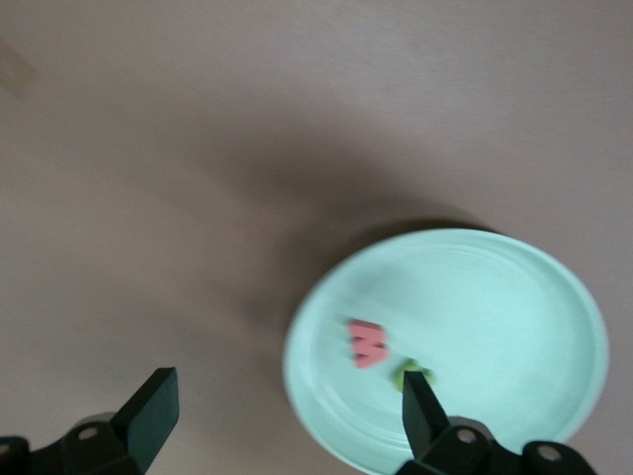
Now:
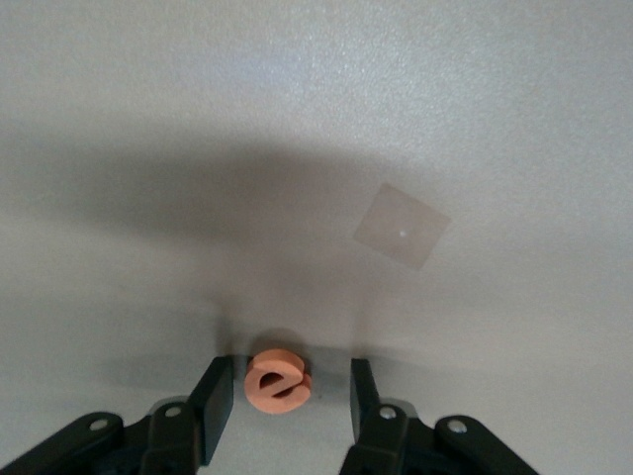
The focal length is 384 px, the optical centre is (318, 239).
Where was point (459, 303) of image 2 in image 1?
[43, 133]
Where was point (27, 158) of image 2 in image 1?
out of view
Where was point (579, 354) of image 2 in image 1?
[122, 196]
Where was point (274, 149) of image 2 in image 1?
out of view
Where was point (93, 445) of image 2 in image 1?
on the gripper
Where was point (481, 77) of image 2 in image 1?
out of view
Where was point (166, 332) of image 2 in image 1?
out of view
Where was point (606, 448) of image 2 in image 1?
[143, 272]
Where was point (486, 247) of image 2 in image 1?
[58, 99]
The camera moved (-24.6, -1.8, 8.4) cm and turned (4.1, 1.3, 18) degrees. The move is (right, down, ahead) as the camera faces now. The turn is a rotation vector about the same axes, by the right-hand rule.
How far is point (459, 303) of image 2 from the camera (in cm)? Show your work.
Same point in image 1: (43, 133)
Lens distortion: small
With the camera's turn undone = (43, 133) rotated by (-4.1, -1.3, -18) degrees = (17, 252)
Shift in x = 17 - 459 = -442 px
Pixels from centre = 17 - 318 = -301 px
Depth = (focal length * move right - pixels from centre * move ahead) / shift = (384 * (-24.6) - (-301) * 8.4) / (-442) = (-9446.4 - (-2528.4)) / (-442) = -6918 / (-442) = 15.7 cm
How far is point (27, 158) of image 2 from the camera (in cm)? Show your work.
Same point in image 1: out of view, so can't triangulate
Depth by eye ~ 13.3 cm
